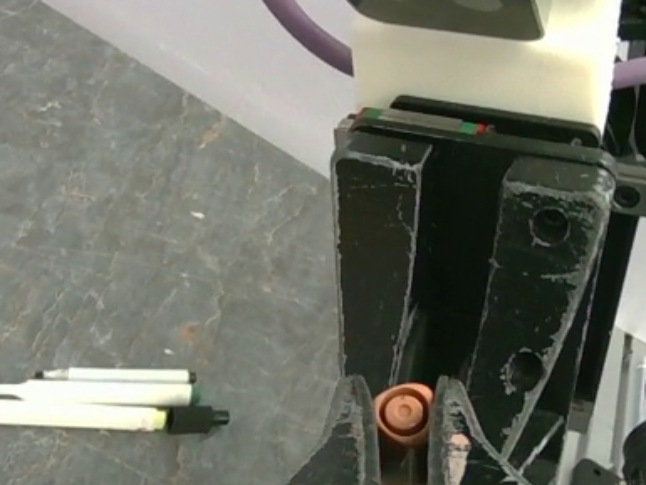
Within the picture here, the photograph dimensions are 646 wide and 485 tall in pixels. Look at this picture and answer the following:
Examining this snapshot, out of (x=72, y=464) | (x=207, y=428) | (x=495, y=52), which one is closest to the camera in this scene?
(x=495, y=52)

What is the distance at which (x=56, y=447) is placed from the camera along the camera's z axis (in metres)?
0.374

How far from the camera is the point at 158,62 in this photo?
0.719 metres

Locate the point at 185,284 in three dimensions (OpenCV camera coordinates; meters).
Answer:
(-0.088, 0.029, 0.493)

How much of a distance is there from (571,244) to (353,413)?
57 mm

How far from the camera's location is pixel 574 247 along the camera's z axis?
0.140 meters

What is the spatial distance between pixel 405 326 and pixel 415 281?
10mm

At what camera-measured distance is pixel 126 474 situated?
0.376 meters

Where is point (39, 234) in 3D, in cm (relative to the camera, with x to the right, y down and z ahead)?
(-17.3, -0.4, 47.7)

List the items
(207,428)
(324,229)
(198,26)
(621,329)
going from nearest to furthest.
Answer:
(207,428)
(324,229)
(621,329)
(198,26)

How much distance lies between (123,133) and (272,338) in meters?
0.214

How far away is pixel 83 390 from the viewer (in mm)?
396

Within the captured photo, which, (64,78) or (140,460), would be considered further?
(64,78)

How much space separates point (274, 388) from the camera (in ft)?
1.489

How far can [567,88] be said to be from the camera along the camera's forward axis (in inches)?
5.87

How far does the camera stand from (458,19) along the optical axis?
14.7cm

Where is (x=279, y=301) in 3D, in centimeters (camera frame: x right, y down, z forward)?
(-2.9, 4.2, 51.4)

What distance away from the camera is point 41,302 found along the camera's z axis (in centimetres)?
43.9

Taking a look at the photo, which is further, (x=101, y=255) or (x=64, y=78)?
(x=64, y=78)

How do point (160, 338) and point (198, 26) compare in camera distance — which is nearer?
point (160, 338)

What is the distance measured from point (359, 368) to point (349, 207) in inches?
1.44

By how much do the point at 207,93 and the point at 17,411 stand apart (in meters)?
0.403

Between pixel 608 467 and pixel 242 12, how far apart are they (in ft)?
1.661
